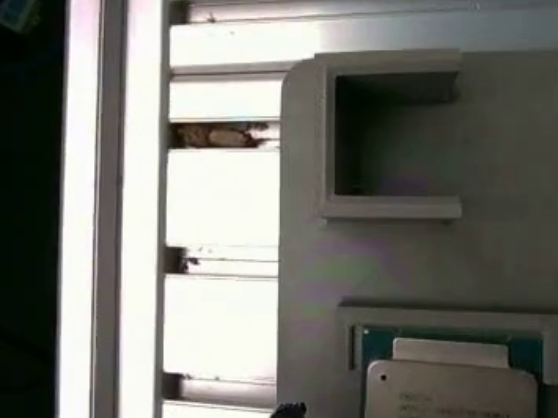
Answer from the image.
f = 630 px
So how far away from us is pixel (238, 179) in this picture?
About 19.4 cm
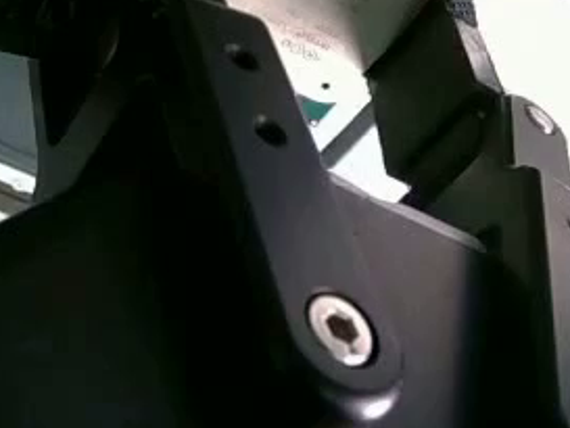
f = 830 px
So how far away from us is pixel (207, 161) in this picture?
About 7.9 cm
